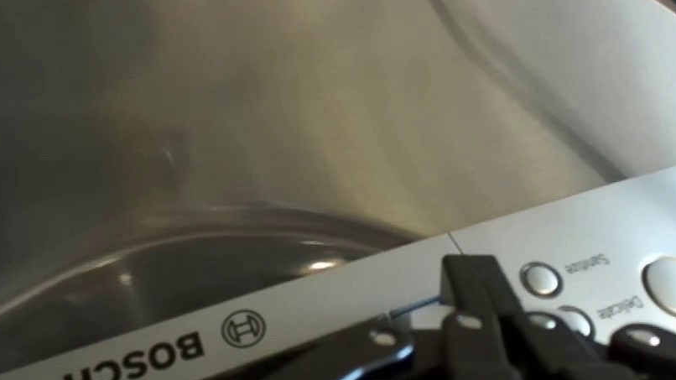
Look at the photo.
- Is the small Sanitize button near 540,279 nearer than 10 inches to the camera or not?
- Yes.
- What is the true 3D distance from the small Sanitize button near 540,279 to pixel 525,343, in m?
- 0.065 meters.
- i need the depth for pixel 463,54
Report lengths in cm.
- 29.1 centimeters.
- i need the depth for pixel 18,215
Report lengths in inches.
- 8.2 inches.
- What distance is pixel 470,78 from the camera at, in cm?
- 27.9 centimeters.
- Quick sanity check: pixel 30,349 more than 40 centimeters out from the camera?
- No.
